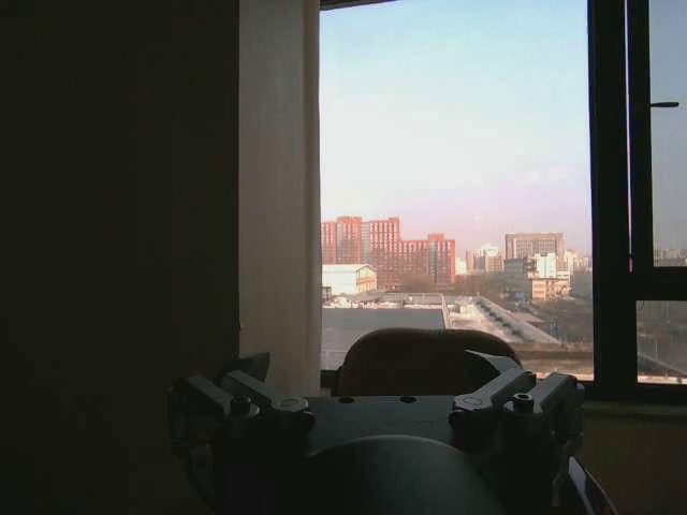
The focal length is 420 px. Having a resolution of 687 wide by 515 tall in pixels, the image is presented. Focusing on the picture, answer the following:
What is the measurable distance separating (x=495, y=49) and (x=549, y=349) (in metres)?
0.996

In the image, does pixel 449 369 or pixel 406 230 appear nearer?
pixel 449 369

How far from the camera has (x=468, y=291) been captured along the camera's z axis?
1361 mm

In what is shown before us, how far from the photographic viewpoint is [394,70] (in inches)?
56.34

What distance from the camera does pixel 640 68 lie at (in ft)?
4.200

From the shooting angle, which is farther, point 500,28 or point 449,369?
point 500,28

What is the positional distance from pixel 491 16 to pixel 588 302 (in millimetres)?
994

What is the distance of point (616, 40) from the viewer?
50.94 inches

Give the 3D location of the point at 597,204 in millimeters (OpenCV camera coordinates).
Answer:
(785, -183, 1309)

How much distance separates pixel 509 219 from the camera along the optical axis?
136.4cm

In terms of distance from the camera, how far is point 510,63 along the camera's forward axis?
4.578ft

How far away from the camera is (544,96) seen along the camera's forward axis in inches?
54.28

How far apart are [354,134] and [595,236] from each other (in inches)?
32.83

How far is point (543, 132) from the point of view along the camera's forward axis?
1371 millimetres

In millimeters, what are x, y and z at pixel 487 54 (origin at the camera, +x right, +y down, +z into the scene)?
(476, -698, 1404)

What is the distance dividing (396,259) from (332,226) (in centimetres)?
23.9

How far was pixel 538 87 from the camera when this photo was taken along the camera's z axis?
4.535 feet

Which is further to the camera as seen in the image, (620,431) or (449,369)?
(620,431)

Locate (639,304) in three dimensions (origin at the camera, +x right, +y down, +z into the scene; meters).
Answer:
(0.896, 0.126, 1.278)

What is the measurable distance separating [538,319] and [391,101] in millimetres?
860

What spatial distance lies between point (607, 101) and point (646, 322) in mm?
701
